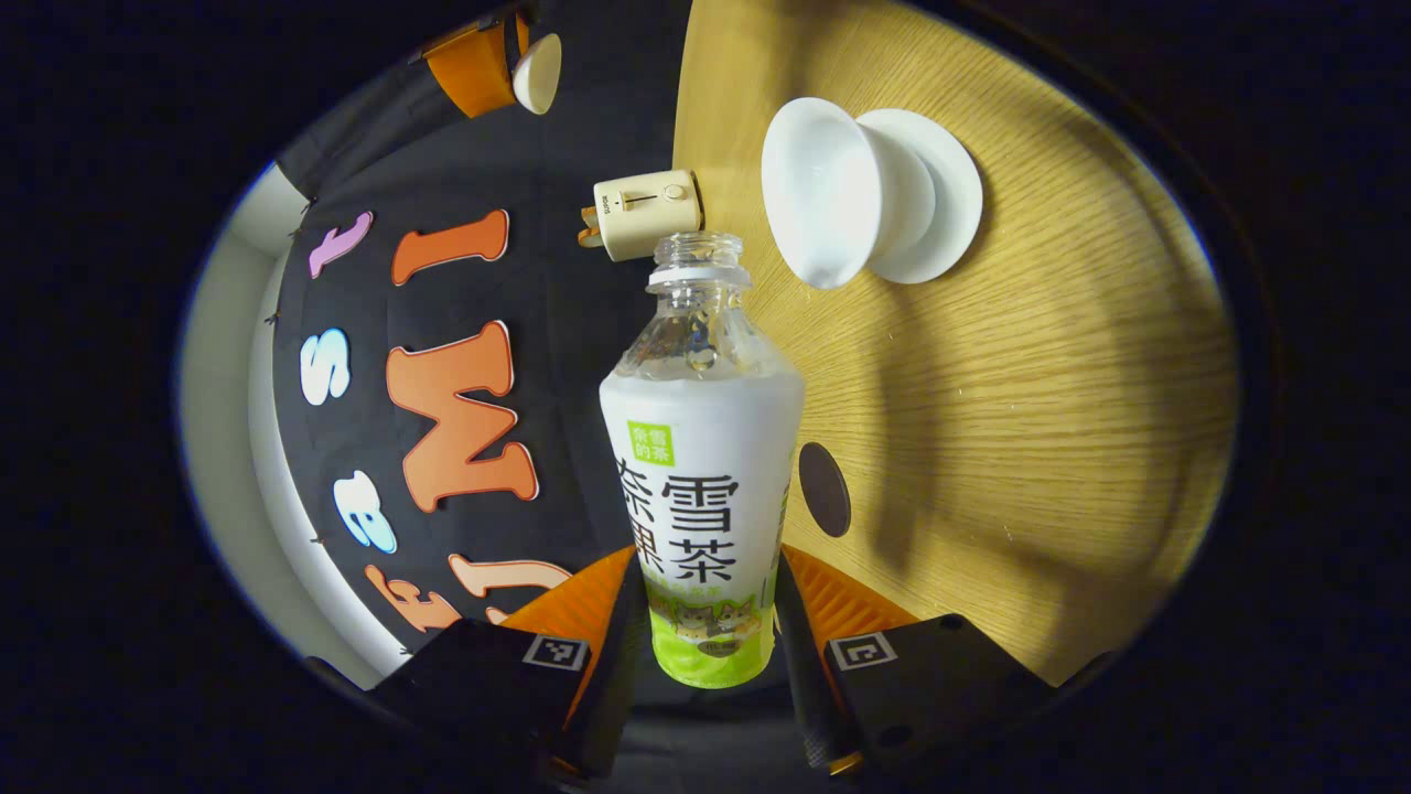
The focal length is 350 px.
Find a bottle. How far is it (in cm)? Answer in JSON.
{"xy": [702, 387], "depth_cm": 7.7}
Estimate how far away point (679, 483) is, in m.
0.082
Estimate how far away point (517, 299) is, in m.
0.556
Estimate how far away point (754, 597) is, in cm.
9.9
